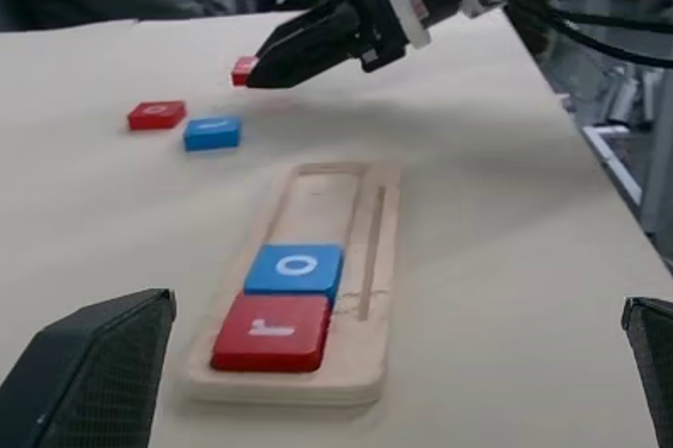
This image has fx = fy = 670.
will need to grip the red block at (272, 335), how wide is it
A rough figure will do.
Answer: approximately 3 centimetres
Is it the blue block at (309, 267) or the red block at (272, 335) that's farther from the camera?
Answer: the blue block
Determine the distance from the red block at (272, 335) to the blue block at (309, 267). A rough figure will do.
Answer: approximately 4 centimetres
